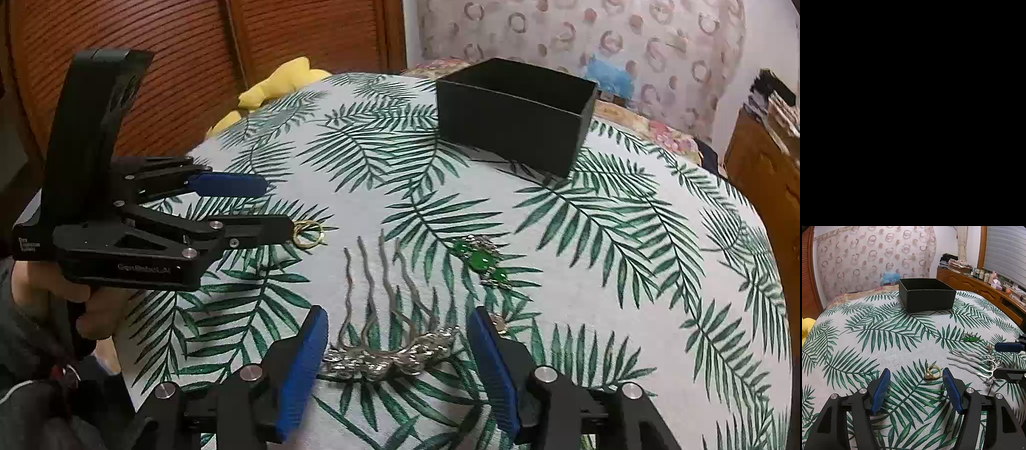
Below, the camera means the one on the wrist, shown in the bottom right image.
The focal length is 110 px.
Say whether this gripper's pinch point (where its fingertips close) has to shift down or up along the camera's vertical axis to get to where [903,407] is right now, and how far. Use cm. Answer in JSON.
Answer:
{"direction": "down", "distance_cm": 4.0}

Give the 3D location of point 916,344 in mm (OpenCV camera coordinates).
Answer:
(4, 10, 180)

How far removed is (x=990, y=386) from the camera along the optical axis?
0.393ft

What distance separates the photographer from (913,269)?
1.803 m

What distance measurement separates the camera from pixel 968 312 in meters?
0.277

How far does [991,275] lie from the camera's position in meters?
1.043

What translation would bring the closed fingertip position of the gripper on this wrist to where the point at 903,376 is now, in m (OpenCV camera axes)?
(-0.018, 0.010, 0.008)

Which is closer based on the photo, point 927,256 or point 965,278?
point 965,278

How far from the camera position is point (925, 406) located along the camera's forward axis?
0.107 m

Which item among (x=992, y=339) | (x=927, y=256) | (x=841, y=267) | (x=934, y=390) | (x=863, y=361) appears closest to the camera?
(x=934, y=390)

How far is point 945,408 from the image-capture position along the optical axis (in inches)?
4.11

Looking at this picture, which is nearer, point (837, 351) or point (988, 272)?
point (837, 351)

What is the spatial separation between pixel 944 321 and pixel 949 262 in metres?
1.936

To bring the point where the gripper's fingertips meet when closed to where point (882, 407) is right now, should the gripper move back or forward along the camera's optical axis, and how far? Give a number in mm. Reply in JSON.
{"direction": "back", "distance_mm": 26}

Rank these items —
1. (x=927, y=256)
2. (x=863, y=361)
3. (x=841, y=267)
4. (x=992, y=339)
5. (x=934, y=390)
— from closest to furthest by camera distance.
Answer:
(x=934, y=390)
(x=863, y=361)
(x=992, y=339)
(x=841, y=267)
(x=927, y=256)

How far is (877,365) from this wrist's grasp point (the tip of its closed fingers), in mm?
59

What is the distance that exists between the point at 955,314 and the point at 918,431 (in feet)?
0.858

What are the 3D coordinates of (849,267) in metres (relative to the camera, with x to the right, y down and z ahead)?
(-1.170, -1.305, 1.339)

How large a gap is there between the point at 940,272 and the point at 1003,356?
2253 mm

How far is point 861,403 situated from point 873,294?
127.7cm

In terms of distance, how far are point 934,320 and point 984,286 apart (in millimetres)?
1371

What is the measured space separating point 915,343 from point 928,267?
222.3 centimetres

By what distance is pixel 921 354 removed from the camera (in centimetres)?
16.4

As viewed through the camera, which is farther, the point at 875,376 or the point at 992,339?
the point at 992,339

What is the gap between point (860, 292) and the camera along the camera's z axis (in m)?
1.189

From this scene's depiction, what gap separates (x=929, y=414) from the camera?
0.099 meters

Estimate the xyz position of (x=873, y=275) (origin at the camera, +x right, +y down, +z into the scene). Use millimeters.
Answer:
(-770, -1188, 1650)
